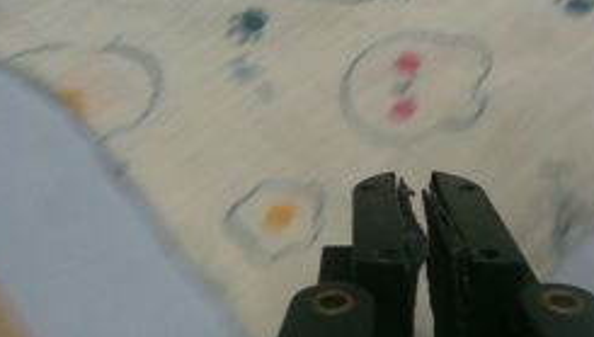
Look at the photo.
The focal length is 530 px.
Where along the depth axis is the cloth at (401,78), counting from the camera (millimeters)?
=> 192
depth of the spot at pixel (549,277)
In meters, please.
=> 0.136
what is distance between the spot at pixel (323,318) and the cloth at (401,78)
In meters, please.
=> 0.141
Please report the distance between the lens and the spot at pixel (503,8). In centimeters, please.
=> 20.2
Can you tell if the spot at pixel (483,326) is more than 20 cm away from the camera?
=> no
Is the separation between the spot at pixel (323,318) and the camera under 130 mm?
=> yes
